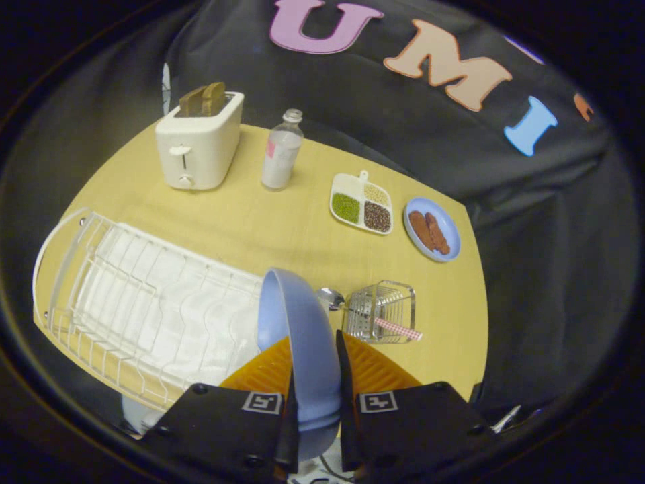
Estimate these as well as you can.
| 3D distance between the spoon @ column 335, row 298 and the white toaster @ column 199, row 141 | 37.5 centimeters |
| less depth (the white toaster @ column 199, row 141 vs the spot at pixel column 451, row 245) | The white toaster @ column 199, row 141 |
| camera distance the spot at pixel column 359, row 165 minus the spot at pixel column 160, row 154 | 33.5 centimeters |
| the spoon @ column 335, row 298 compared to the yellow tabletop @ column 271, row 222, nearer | The spoon |
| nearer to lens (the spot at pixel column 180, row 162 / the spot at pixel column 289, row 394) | The spot at pixel column 289, row 394 |
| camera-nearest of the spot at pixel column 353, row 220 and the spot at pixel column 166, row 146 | The spot at pixel column 166, row 146 |
